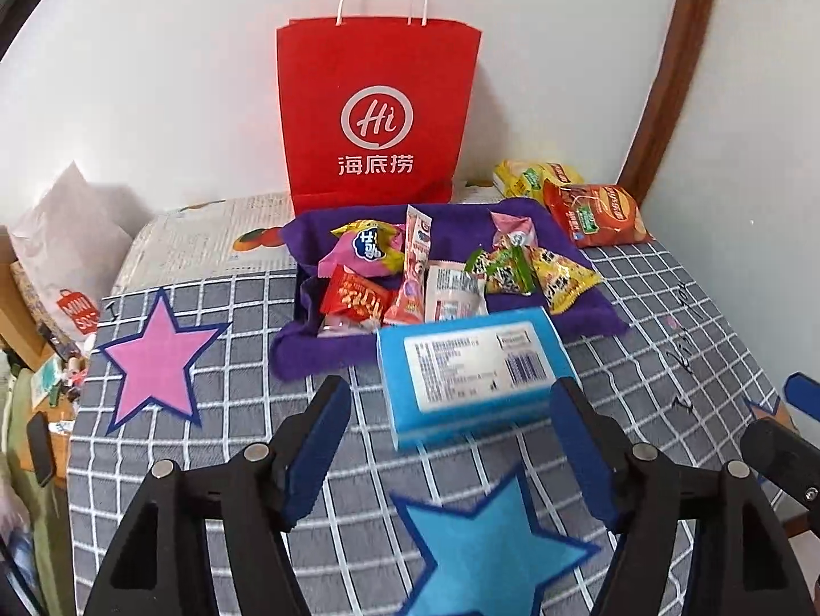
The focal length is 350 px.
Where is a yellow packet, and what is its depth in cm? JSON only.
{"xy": [565, 279], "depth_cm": 37.9}
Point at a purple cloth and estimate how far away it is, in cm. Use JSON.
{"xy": [461, 228], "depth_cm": 46.5}
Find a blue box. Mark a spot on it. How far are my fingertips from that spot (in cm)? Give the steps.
Where the fingertips would meet: at (448, 382), depth ≈ 13.1 cm
Blue box: at (473, 374), depth ≈ 26.2 cm
Ahead = object depth − fingertip depth = 26.2 − 13.1 = 13.1 cm
Right of the fingertips ≈ 1.9 cm
Down from the fingertips ≈ 2.9 cm
Straight-line distance = √(ahead² + right² + down²) = √(13.1² + 1.9² + 2.9²) = 13.6 cm
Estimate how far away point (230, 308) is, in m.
0.332
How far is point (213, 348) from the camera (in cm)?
29.7
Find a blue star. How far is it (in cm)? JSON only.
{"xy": [492, 563], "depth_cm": 20.3}
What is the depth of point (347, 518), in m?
0.217
